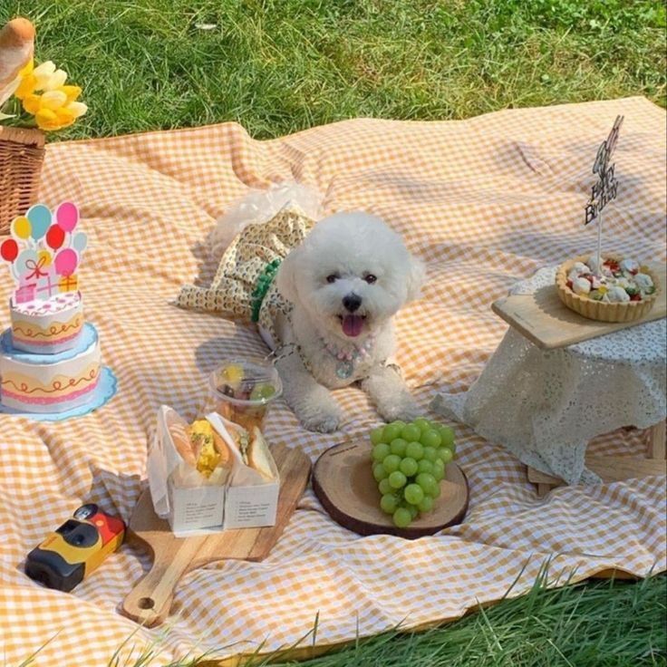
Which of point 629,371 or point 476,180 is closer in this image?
point 629,371

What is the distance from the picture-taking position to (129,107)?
15.8 ft

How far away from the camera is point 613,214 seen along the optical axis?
4.50 m

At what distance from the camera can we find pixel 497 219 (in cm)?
442

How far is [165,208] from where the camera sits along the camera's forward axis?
423 centimetres

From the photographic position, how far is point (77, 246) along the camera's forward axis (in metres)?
3.03

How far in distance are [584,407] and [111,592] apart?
1397 mm

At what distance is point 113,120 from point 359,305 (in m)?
2.21

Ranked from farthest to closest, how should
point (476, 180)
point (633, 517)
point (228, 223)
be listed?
point (476, 180) > point (228, 223) > point (633, 517)

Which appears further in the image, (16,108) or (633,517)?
(16,108)

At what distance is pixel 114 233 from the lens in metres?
4.04

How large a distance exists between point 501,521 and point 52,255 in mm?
1442

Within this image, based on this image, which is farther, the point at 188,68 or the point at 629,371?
the point at 188,68

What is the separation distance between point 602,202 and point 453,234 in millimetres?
1275

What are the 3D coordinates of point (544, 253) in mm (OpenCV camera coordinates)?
(851, -324, 4293)

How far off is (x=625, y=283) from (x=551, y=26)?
371cm

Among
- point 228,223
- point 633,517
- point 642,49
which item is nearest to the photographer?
point 633,517

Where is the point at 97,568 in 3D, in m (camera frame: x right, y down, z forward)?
(-0.58, 0.58, 2.62)

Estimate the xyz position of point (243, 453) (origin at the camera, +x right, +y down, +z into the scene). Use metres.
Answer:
(-0.23, 0.30, 2.69)

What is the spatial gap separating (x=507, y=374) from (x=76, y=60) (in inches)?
111

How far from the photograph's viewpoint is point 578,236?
443 centimetres

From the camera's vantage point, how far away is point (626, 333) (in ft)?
9.83

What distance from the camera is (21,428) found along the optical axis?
2.99 m
